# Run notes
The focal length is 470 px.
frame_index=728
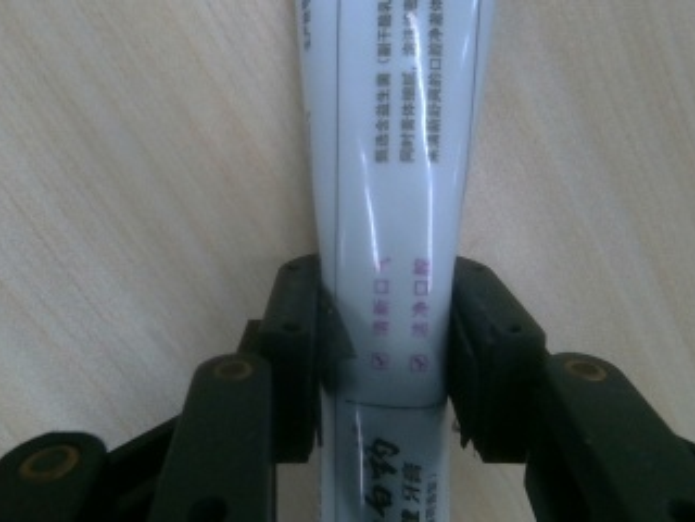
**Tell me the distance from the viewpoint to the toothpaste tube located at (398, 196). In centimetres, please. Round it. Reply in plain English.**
Roughly 8 cm.

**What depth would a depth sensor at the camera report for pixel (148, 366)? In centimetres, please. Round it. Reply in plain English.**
Its depth is about 11 cm.

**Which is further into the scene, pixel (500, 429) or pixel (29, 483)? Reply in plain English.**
Probably pixel (500, 429).

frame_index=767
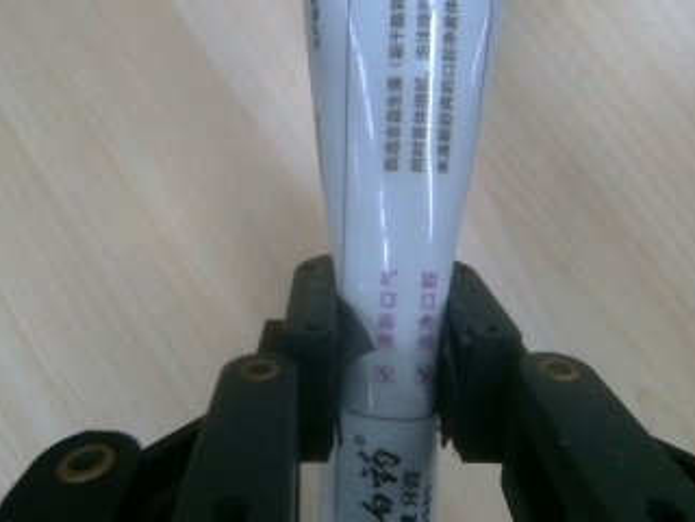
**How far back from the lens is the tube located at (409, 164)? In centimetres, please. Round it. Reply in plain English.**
I'd estimate 8 cm.

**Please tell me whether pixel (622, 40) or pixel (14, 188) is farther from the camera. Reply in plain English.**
Farther: pixel (622, 40)

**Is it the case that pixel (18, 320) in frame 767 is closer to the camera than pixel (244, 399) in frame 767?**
Nope.

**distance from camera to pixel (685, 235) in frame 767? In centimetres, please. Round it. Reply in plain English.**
About 21 cm from the camera.

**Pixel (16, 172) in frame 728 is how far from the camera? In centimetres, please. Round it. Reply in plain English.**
Looks like 10 cm.

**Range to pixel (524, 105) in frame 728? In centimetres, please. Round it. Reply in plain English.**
11 cm, roughly.

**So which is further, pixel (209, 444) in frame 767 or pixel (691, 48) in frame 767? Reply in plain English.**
Pixel (691, 48) in frame 767 is more distant.

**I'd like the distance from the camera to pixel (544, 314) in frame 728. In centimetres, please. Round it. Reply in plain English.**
The camera is 13 cm from pixel (544, 314) in frame 728.

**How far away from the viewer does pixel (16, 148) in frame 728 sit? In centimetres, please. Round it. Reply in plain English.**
It's 10 cm away.

